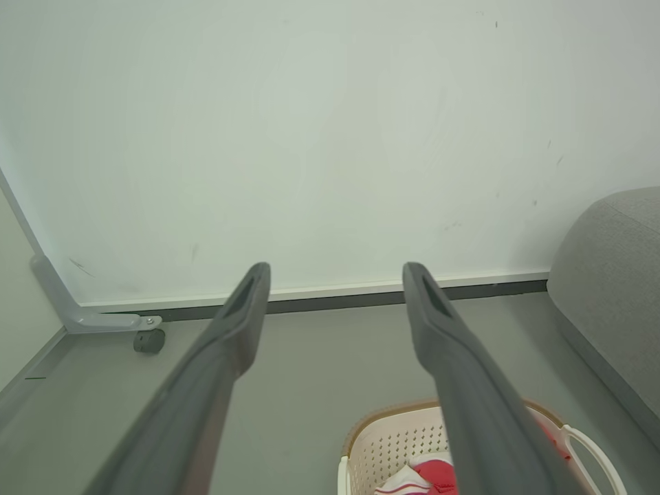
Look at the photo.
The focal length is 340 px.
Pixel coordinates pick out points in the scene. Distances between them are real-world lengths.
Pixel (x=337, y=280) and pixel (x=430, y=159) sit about 33.1cm from each other.
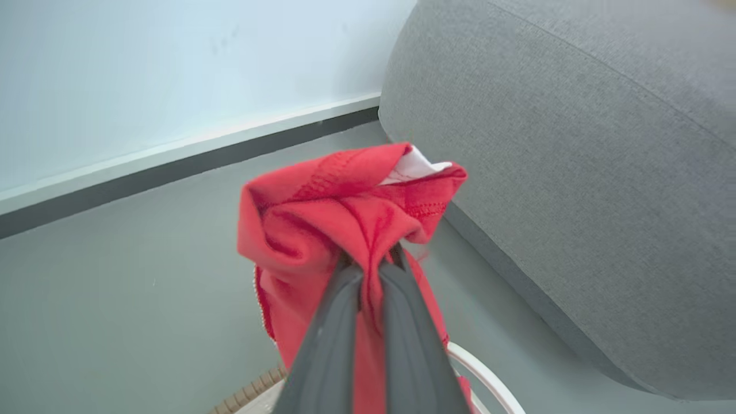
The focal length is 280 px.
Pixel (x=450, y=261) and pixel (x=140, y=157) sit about 49.3cm from each other.
